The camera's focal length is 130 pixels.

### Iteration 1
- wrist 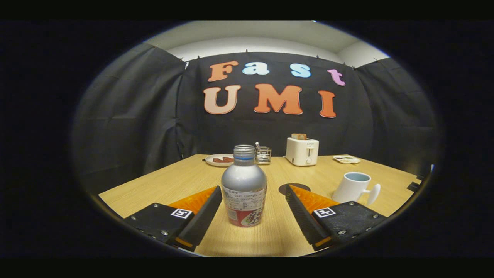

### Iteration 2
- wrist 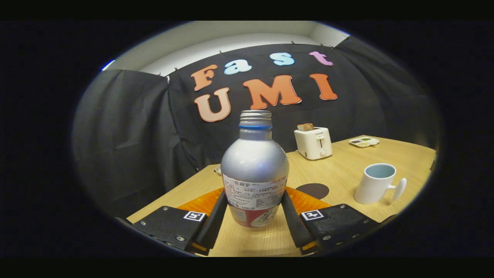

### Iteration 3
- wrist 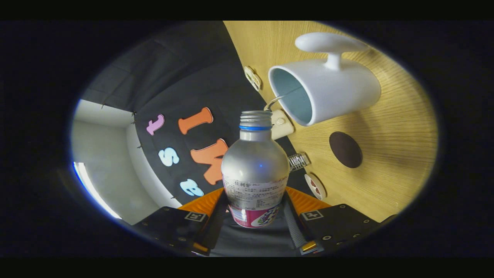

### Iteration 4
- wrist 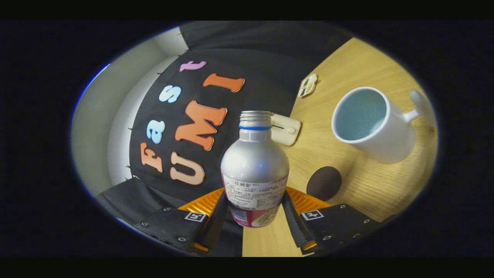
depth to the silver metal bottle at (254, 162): 3.8in
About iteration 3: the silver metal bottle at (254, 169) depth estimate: 3.7in
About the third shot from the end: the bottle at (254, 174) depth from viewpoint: 3.7in
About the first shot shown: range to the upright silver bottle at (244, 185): 6.6in
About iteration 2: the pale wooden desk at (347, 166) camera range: 14.4in
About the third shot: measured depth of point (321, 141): 12.5in
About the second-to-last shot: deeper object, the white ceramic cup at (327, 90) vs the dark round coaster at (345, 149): the dark round coaster
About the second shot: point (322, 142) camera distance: 19.8in
